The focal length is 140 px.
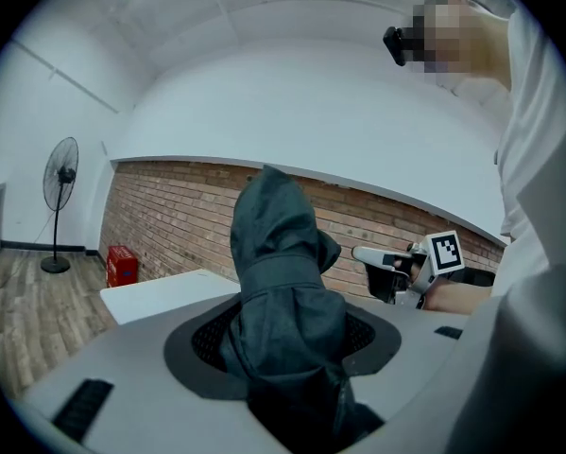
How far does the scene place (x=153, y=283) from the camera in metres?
0.460

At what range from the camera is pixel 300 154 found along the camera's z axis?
0.665 m

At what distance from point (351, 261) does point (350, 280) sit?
0.332 ft

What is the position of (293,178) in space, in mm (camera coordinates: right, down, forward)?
(61, -283, 803)

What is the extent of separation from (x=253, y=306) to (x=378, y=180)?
29.78 inches

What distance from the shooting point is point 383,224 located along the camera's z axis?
70.0 centimetres

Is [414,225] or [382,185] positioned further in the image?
[414,225]

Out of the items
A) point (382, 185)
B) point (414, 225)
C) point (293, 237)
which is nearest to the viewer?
point (293, 237)

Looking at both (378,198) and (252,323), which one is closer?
(252,323)

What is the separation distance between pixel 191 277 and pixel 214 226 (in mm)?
332

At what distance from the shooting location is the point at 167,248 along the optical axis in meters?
0.877

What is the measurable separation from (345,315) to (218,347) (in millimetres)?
81

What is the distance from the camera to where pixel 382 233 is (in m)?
0.697

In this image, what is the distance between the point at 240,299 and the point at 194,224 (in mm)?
953

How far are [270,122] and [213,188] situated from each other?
0.550 metres

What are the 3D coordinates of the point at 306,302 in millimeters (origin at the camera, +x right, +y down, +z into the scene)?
(14, 45, 79)

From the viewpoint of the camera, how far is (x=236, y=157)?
717 mm

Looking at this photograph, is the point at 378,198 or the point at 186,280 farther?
the point at 378,198

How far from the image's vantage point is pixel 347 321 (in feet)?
0.250

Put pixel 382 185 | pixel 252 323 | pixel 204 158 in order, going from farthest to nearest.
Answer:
pixel 204 158 → pixel 382 185 → pixel 252 323

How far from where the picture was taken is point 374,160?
611 millimetres

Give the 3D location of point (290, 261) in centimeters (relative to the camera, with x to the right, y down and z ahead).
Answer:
(0.5, 2.3, 9.3)

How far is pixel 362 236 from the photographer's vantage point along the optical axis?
712mm
